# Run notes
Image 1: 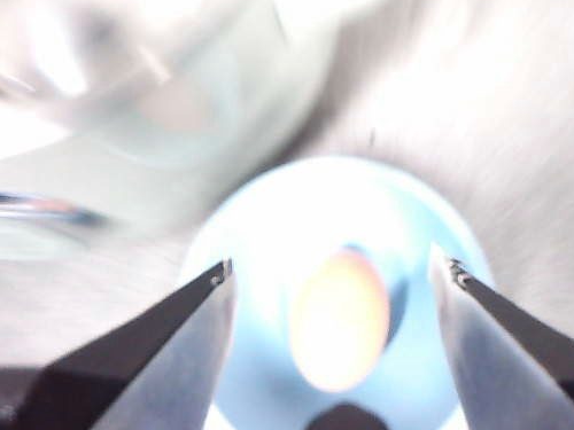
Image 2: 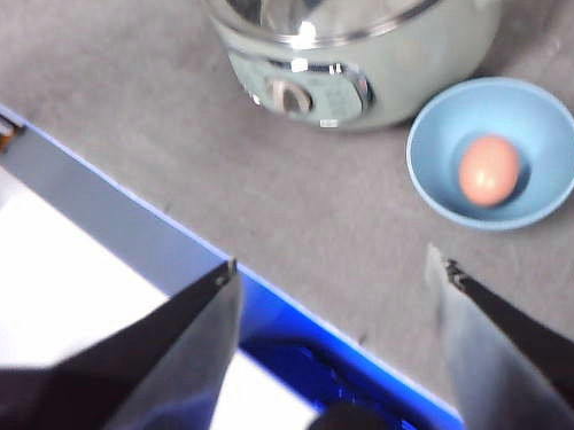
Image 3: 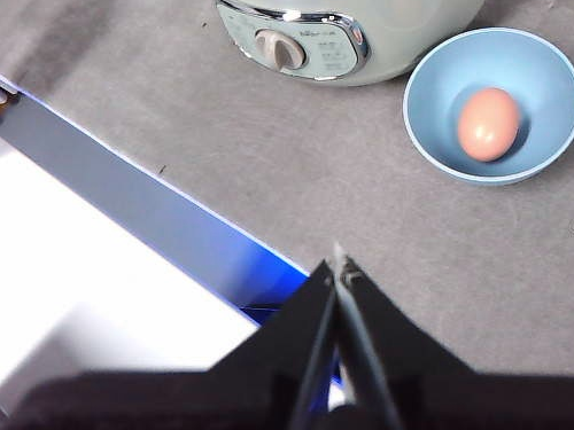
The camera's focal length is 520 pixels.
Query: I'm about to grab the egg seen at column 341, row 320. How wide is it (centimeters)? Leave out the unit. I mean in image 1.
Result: 4.3
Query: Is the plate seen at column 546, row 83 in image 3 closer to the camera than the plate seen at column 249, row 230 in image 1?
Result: No
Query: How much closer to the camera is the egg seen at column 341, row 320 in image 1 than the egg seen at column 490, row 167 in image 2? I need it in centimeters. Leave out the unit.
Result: 16.9
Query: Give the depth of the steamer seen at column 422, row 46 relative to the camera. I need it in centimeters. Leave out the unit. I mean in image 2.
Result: 36.2
